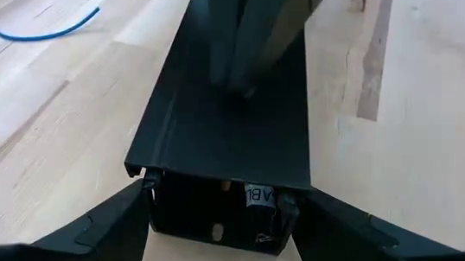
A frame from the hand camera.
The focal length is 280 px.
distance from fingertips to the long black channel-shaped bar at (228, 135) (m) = 0.028
